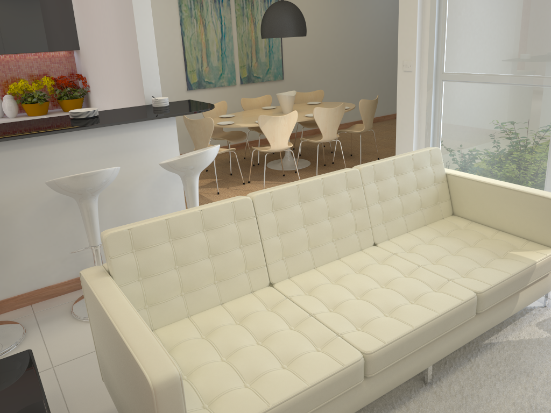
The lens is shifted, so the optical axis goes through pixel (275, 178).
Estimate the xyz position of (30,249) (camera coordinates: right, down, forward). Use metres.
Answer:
(-1.70, 0.50, 3.31)

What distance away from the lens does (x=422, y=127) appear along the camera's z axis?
529 cm

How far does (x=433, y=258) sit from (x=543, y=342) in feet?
2.43

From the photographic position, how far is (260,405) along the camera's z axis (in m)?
1.75

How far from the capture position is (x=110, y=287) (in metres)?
2.04

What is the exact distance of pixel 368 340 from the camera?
2.09 m

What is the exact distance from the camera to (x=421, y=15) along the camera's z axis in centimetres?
496

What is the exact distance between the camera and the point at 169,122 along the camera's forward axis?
145 inches

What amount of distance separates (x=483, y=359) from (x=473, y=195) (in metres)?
1.11

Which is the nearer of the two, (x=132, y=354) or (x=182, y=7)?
(x=132, y=354)

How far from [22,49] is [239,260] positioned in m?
4.41

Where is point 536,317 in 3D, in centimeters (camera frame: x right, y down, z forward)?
(159, 85, 291)

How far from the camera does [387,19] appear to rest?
894cm

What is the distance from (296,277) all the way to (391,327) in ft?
2.10

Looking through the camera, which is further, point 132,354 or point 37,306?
point 37,306

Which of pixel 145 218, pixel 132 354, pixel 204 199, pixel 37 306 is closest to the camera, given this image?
pixel 132 354

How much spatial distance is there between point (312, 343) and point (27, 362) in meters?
1.26

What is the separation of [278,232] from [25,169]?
5.95ft

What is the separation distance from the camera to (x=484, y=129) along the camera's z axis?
187 inches

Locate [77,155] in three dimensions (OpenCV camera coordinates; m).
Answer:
(-1.39, -0.16, 3.35)

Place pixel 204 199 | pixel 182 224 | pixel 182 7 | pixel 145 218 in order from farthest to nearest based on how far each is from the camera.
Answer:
pixel 182 7
pixel 204 199
pixel 145 218
pixel 182 224

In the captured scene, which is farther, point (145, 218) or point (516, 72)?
point (516, 72)

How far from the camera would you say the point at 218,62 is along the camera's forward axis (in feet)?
23.5
